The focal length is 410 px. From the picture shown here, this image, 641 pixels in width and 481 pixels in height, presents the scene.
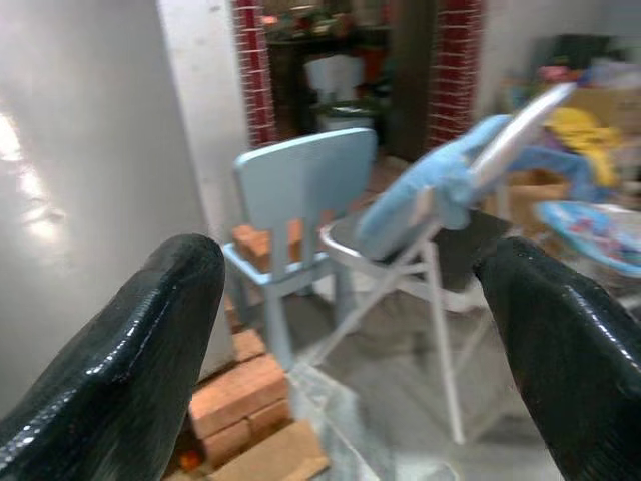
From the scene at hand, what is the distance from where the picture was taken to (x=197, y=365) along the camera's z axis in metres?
0.09

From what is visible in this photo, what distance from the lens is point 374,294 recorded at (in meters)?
0.90

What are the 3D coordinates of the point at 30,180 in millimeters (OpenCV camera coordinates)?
(-405, -76, 573)

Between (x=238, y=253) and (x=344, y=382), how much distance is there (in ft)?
1.48

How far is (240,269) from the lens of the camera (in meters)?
1.10

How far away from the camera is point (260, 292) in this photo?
3.456 feet

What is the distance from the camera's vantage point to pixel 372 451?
92.0 centimetres

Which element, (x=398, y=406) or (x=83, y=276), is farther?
(x=398, y=406)

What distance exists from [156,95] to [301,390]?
0.80 m

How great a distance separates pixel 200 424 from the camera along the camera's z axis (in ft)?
2.71

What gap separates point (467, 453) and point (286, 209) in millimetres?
676

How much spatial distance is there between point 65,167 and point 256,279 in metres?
0.54

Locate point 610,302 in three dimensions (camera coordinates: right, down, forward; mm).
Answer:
(49, 11, 68)

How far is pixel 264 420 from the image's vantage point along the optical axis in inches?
35.51

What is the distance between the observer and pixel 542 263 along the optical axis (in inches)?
3.21

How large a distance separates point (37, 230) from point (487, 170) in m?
0.69

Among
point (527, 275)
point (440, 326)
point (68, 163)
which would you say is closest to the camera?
point (527, 275)

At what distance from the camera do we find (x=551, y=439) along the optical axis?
76 millimetres

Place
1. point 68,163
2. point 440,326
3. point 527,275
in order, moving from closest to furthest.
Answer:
point 527,275
point 68,163
point 440,326

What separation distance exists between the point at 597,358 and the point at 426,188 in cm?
64.6

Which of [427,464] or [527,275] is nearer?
[527,275]

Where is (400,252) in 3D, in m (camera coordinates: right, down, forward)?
(0.161, 0.034, 0.814)

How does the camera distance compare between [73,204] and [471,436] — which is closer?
[73,204]
